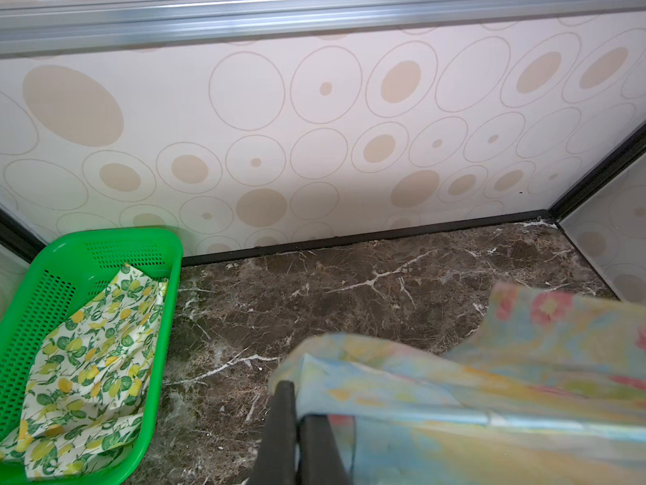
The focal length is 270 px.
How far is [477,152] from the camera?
0.57 metres

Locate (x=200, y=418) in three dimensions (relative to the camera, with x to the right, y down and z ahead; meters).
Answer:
(-0.203, 0.270, 0.426)

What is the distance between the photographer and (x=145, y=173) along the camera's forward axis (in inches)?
16.50

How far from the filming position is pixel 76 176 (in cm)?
38.9

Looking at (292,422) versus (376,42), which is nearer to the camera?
(292,422)

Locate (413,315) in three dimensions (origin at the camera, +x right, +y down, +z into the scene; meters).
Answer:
(0.175, 0.135, 0.562)

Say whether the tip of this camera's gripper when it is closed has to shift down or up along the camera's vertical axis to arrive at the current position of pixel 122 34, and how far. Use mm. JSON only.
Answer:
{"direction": "up", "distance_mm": 248}

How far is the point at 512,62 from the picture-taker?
42.9cm

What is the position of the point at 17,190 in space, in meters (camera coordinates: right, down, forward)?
(-0.485, -0.077, 0.382)

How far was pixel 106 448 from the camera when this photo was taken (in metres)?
0.33

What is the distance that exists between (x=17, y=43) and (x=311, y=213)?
46.8 centimetres

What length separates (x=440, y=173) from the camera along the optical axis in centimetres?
59.2

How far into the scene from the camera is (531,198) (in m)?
0.73

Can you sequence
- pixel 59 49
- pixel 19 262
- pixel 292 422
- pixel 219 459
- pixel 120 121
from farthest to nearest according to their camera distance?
pixel 19 262 > pixel 219 459 > pixel 120 121 > pixel 59 49 > pixel 292 422

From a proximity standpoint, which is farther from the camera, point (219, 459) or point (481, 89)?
point (481, 89)

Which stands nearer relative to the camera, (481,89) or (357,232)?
(481,89)

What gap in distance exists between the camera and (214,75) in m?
0.34

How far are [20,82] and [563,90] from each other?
0.78 m

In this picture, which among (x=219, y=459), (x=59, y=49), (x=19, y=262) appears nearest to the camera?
(x=59, y=49)

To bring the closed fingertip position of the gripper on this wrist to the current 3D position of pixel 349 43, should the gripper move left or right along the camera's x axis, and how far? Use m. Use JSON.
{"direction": "right", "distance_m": 0.043}

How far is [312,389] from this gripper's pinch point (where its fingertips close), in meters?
0.01

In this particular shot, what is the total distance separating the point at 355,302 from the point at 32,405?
1.755 feet

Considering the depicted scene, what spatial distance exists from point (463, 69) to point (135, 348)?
0.66m

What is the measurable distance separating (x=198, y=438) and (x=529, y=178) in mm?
826

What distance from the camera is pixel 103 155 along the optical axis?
1.240 feet

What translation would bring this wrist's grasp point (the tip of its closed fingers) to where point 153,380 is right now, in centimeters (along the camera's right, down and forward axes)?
(-23.0, 13.2, 26.8)

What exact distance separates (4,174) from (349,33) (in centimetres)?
52.9
